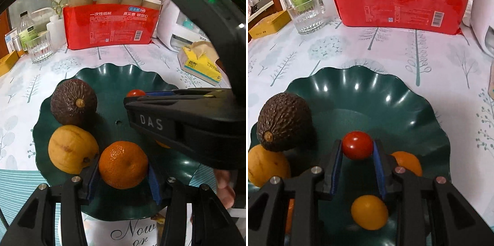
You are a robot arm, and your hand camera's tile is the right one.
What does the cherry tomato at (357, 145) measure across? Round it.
1in.
